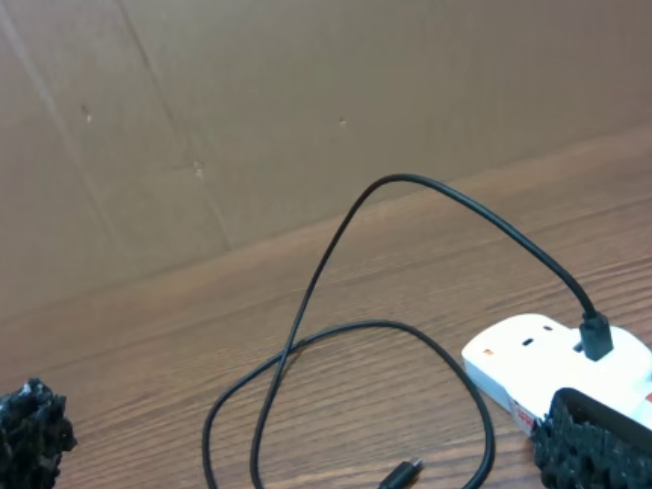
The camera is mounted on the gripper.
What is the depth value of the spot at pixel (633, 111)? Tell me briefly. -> The spot at pixel (633, 111) lies at roughly 58.5 cm from the camera.
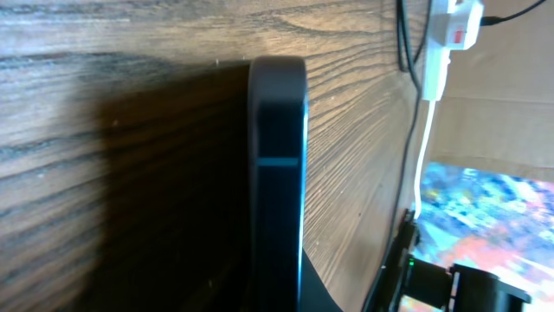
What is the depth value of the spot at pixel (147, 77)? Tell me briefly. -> The spot at pixel (147, 77) lies at roughly 6.7 cm from the camera.
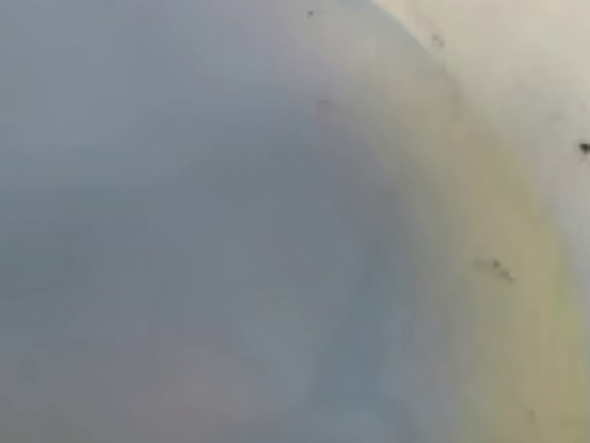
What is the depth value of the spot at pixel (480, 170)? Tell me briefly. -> The spot at pixel (480, 170) lies at roughly 7.3 cm from the camera.
